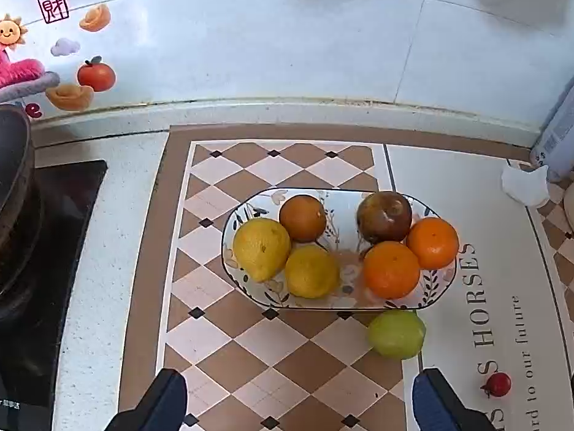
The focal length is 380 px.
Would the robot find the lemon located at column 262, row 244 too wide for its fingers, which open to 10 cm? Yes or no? no
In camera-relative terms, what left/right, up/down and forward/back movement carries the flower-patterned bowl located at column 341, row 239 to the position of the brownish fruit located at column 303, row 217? left: 4.7 cm, up: 2.0 cm, back: 4.5 cm
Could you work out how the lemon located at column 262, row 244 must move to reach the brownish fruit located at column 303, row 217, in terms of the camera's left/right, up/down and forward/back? right: 4.1 cm, up: 3.2 cm, forward: 2.9 cm
